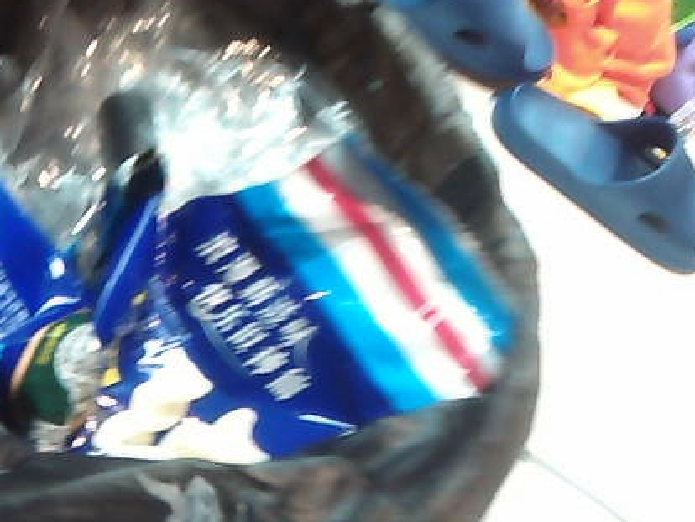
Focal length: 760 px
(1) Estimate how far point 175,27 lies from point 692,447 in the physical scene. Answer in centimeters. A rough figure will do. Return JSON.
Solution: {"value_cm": 59}
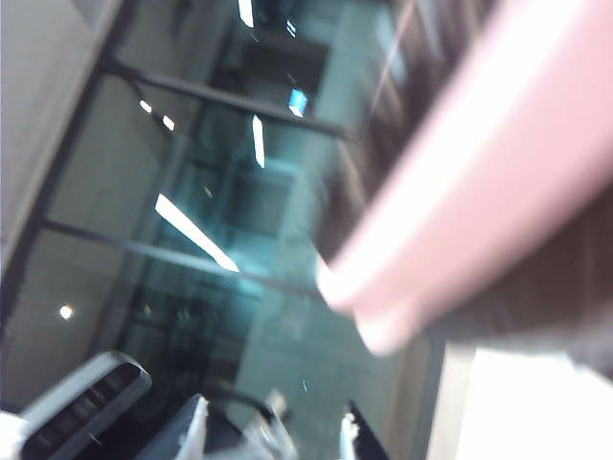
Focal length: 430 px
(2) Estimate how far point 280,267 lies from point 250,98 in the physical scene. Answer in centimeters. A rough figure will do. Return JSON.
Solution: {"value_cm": 120}
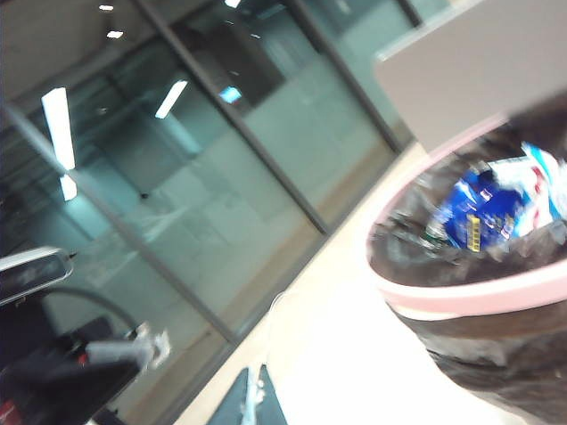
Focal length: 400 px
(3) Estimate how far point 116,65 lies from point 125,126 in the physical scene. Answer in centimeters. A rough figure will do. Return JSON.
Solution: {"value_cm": 43}
